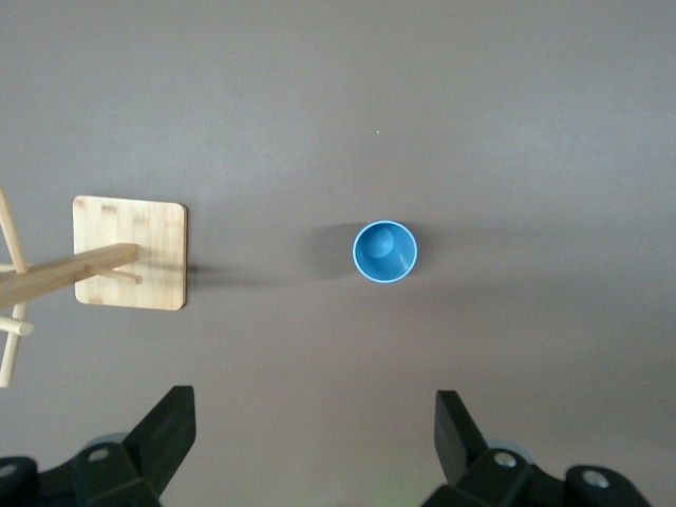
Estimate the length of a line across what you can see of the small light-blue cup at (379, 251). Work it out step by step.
Physical size ≈ 9.0 cm
Opposite edges: (353, 251), (416, 251)
Apparent size = 416 - 353 = 63 px
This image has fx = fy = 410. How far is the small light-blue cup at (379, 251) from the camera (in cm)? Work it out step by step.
Distance from the camera = focal length × physical size / apparent size = 410 × 9.0 / 63 = 58.6 cm
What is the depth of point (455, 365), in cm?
64.5
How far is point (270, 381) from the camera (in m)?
0.644
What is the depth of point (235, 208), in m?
0.600
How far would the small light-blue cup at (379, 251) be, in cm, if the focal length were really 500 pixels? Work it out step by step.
Distance from the camera = focal length × physical size / apparent size = 500 × 9.0 / 63 = 71.4 cm
